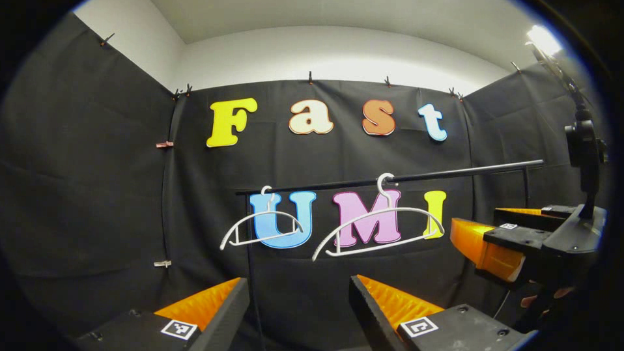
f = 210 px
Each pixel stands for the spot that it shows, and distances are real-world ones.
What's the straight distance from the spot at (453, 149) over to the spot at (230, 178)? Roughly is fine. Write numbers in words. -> One hundred thirty-five centimetres
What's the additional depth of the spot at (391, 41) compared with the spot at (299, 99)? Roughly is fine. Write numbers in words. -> Thirty-nine centimetres
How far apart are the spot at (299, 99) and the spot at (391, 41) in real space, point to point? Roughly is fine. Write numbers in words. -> One hundred thirty-seven centimetres
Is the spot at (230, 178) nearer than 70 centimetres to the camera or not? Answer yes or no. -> No
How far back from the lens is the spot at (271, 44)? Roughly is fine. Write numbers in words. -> One hundred fifty-eight centimetres
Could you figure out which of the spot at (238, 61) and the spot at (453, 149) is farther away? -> The spot at (238, 61)
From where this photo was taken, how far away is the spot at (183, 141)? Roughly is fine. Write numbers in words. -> One hundred one centimetres
